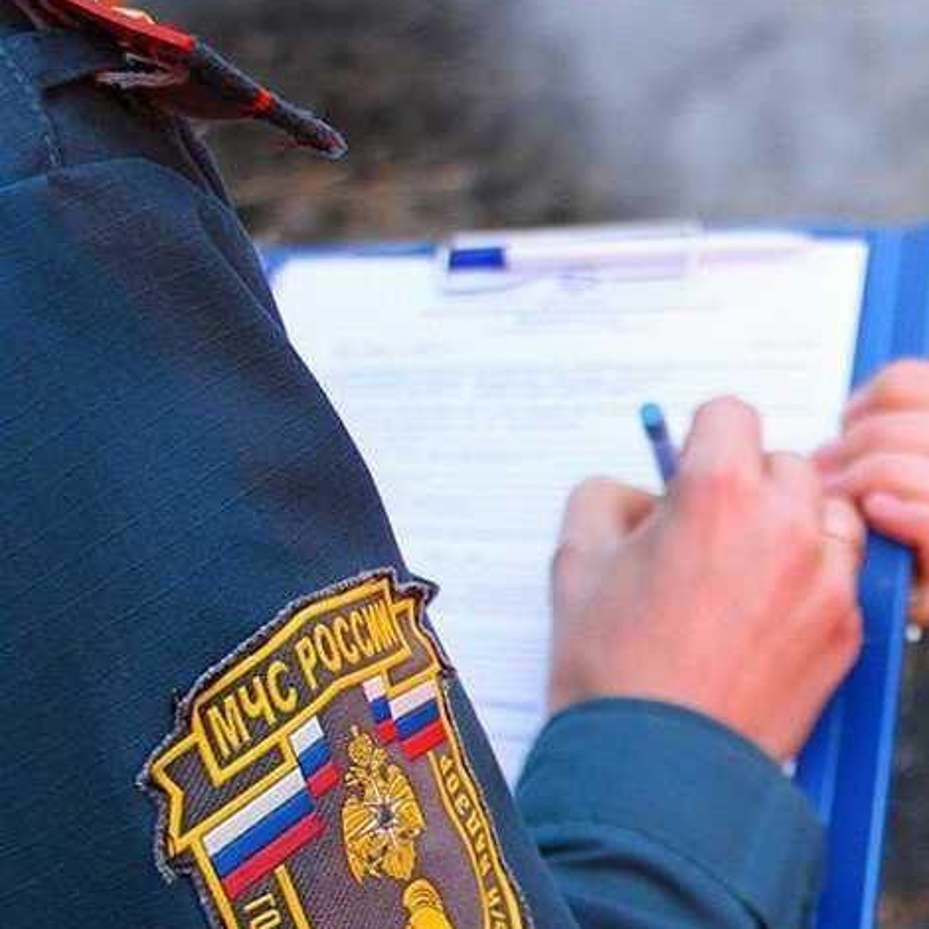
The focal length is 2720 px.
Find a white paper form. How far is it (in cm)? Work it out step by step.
Position in the image: (554, 412)
Endpoints: (382, 489), (862, 269)
Apparent span = √((862 - 382)² + (489 - 269)²) = 528 px
True span ≈ 19.0 cm
Distance from the camera = focal length × true span / apparent span = 2720 × 19.0 / 528 = 97.9 cm
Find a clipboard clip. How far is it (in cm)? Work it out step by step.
Position in the image: (599, 253)
Endpoints: (441, 265), (805, 242)
Apparent span = √((805 - 441)² + (265 - 242)²) = 365 px
True span ≈ 13.7 cm
Distance from the camera = focal length × true span / apparent span = 2720 × 13.7 / 365 = 102.1 cm
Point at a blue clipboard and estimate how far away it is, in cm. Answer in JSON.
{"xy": [886, 603], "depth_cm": 90.7}
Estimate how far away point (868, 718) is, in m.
0.886
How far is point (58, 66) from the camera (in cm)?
63.4
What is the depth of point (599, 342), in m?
0.994
